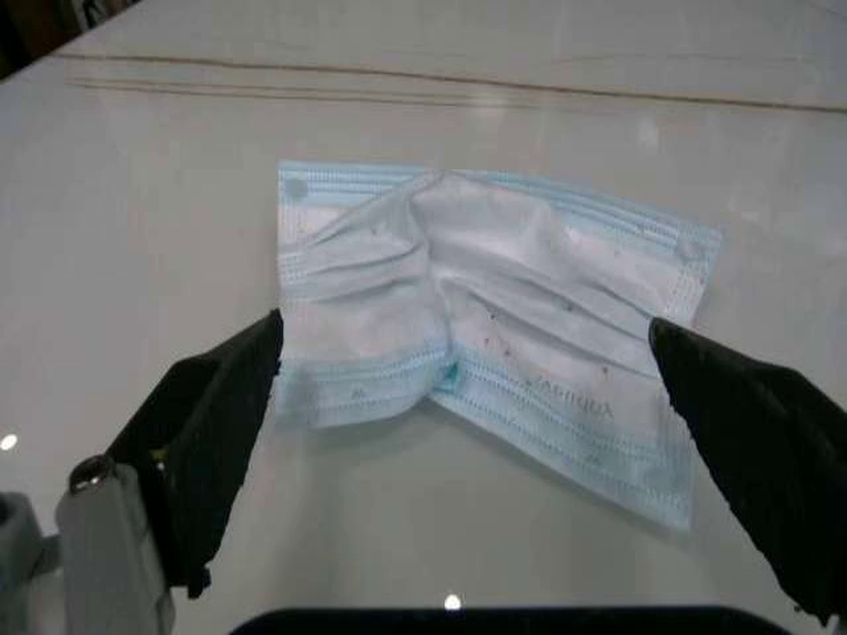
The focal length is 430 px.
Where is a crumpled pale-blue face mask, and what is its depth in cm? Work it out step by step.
Pixel: (491, 330)
Endpoints: (465, 418), (528, 179)
Size in the image = √((528 − 465)² + (418 − 179)²) = 247 px
Physical size ≈ 8.1 cm
Distance = focal length × physical size ÷ size in the image = 430 × 8.1 ÷ 247 = 14.1 cm
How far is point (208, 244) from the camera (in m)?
0.184
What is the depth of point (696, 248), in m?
0.158
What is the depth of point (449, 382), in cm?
13.4
